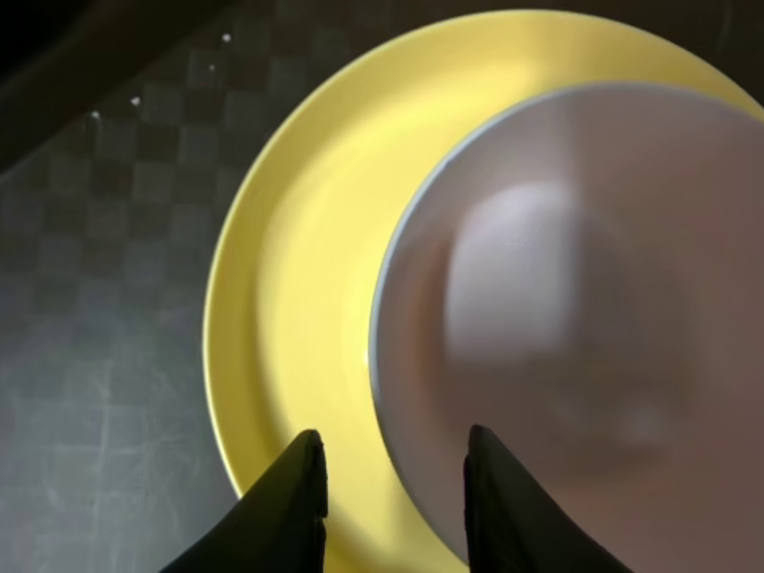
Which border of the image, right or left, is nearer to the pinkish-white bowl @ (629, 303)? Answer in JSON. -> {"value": "right"}
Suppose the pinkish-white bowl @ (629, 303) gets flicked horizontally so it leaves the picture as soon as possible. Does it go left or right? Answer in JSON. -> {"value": "right"}
